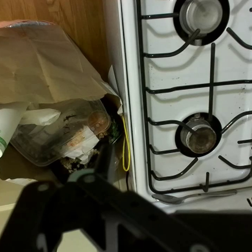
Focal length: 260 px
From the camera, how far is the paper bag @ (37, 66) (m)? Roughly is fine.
0.58 meters
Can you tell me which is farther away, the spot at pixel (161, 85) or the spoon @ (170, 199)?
the spoon @ (170, 199)
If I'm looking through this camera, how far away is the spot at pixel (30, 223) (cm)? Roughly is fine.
9 centimeters
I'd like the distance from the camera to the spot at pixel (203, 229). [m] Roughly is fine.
0.08 meters
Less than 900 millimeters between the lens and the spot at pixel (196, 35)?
yes
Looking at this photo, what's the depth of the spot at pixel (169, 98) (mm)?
485 millimeters
